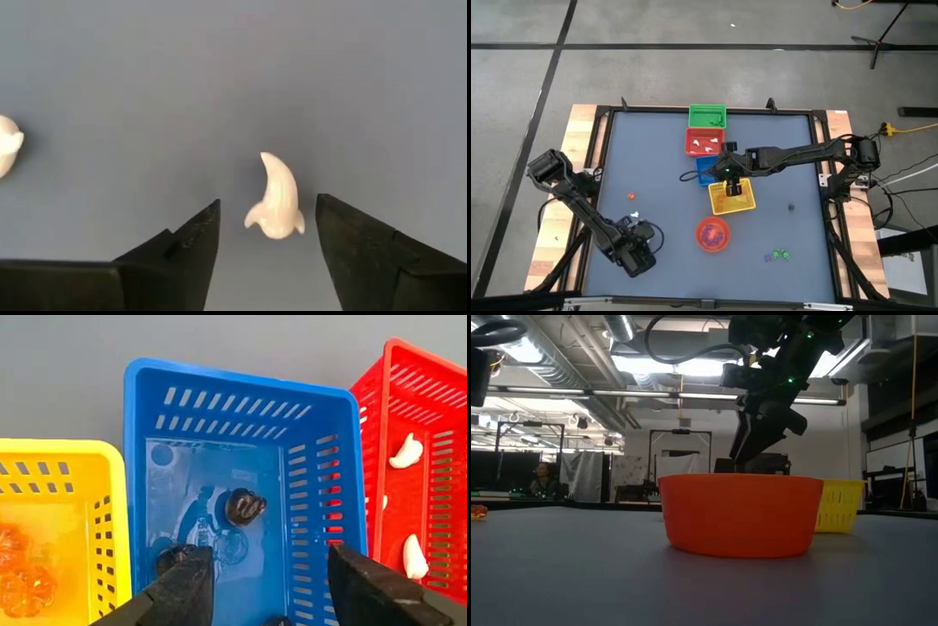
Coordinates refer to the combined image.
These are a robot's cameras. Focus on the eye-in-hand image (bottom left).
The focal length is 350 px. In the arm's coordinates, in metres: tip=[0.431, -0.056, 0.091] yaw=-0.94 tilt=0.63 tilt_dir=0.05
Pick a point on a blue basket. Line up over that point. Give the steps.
Blue basket: pixel (237, 508)
Where the gripper would land: (194, 565)
Gap right in the image ≈ 0.022 m
Gap up in the image ≈ 0.032 m
Image right, in the arm's axes = (cos(yaw), sin(yaw)) = (cos(-0.94), sin(-0.94)) = (0.590, -0.808)
Image up, in the arm's axes = (-sin(yaw), cos(yaw)) = (0.808, 0.590)
Move = gap right × image right + gap up × image up = 0.022 × (0.590, -0.808) + 0.032 × (0.808, 0.590) = (0.039, 0.001) m
Target = tip + move = (0.431, -0.056) + (0.039, 0.001) = (0.470, -0.055) m
Length of the move = √(0.039² + 0.001²) = 0.039 m
Lined up already (within 0.02 m)? 0.039 ≥ 0.02, so no
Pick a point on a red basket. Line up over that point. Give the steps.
Red basket: pixel (452, 412)
Where the gripper would land: (194, 565)
Gap right in the image ≈ 0.178 m
Gap up in the image ≈ 0.108 m
Image right, in the arm's axes = (cos(yaw), sin(yaw)) = (cos(-0.94), sin(-0.94)) = (0.590, -0.808)
Image up, in the arm's axes = (-sin(yaw), cos(yaw)) = (0.808, 0.590)
Move = gap right × image right + gap up × image up = 0.178 × (0.590, -0.808) + 0.108 × (0.808, 0.590) = (0.192, -0.080) m
Target = tip + move = (0.431, -0.056) + (0.192, -0.080) = (0.623, -0.136) m
Length of the move = √(0.192² + (-0.080)²) = 0.208 m
Lined up already (within 0.02 m)? 0.208 ≥ 0.02, so no
